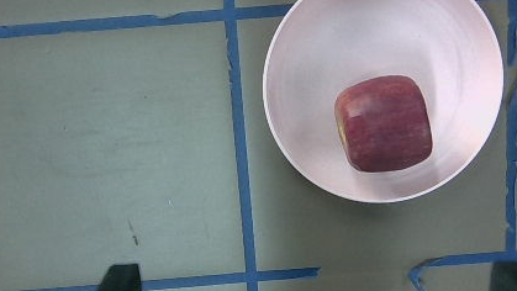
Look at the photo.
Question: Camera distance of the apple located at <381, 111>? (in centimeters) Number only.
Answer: 42

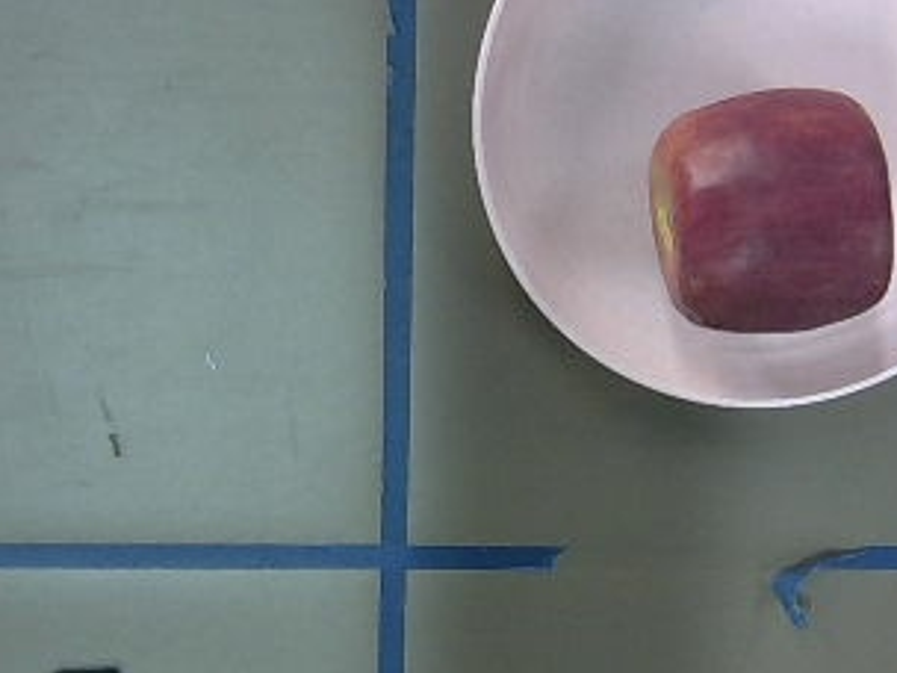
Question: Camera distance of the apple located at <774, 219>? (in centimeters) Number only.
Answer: 40

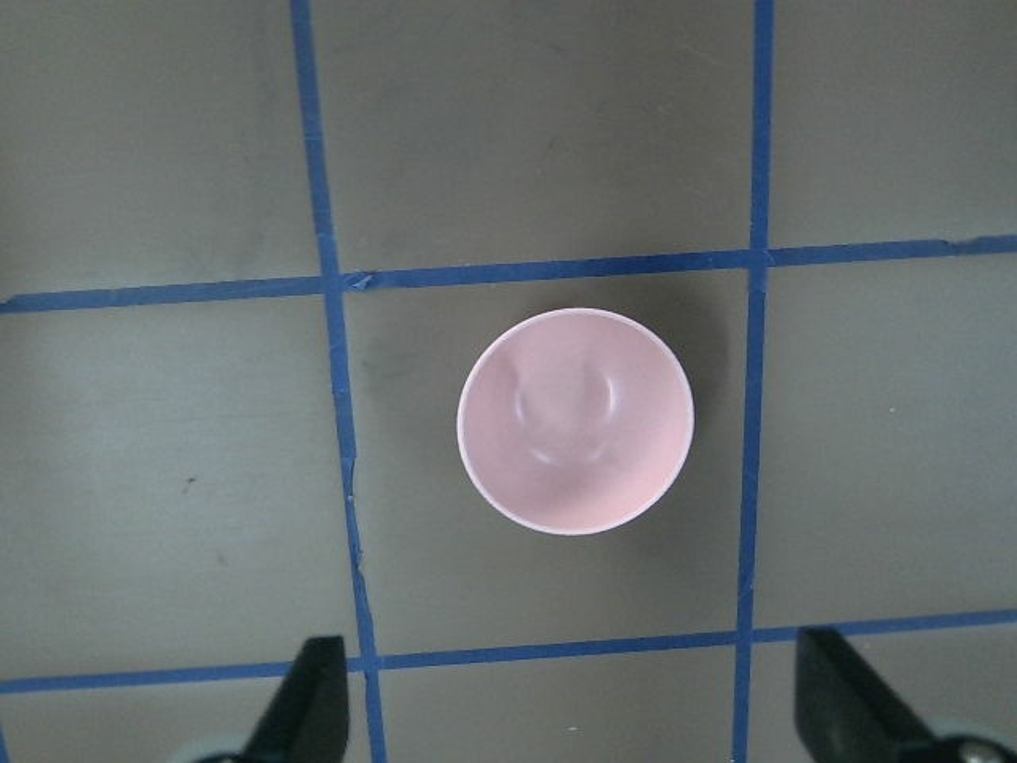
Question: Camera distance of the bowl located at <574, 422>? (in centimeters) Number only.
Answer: 42

